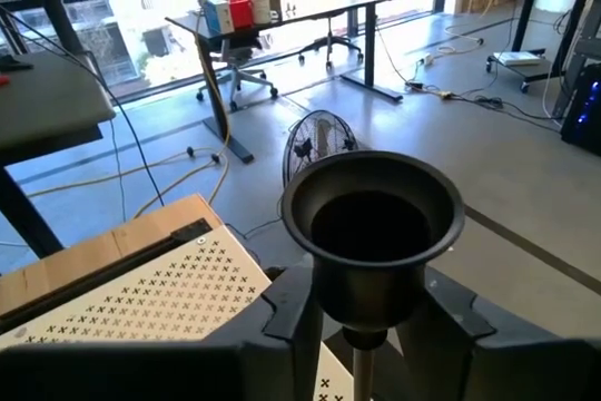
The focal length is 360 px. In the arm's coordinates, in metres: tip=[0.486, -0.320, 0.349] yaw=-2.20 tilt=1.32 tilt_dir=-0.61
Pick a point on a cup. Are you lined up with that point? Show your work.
Cup: pixel (371, 217)
Spot straight below the gripper: (362, 262)
Error right in the image: about 0.003 m
Error up in the image: about -0.002 m
Image right, in the arm's axes = (cos(yaw), sin(yaw)) = (cos(-2.20), sin(-2.20)) = (-0.589, -0.808)
Image up, in the arm's axes = (-sin(yaw), cos(yaw)) = (0.808, -0.589)
Move = error right * image right + error up * image up = 0.003 * (-0.589, -0.808) + (-0.002) * (0.808, -0.589) = (-0.003, -0.001) m
Target = tip + move = (0.486, -0.320) + (-0.003, -0.001) = (0.483, -0.321) m
Length of the move = sqrt((-0.003)^2 + (-0.001)^2) = 0.003 m
Lined up (within 0.02 m)? 0.003 < 0.02, so yes
